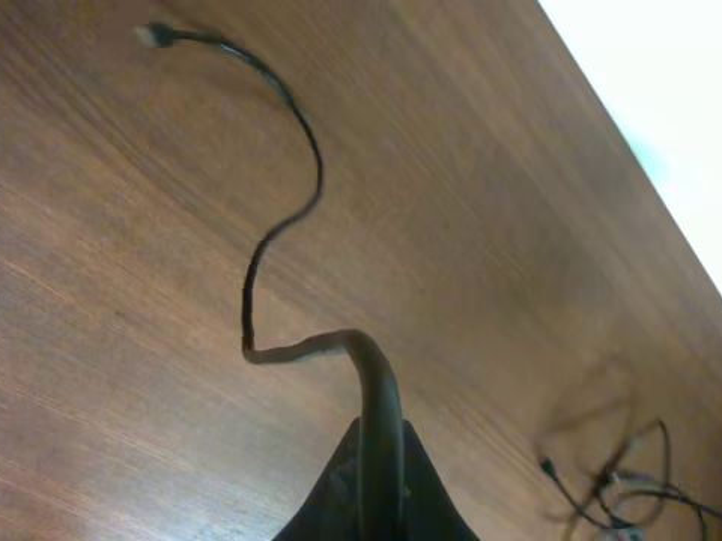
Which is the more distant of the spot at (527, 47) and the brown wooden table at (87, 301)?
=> the spot at (527, 47)
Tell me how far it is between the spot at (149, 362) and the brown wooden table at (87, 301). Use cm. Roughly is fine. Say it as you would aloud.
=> seven centimetres
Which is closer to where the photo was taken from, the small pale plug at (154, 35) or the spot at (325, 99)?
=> the small pale plug at (154, 35)
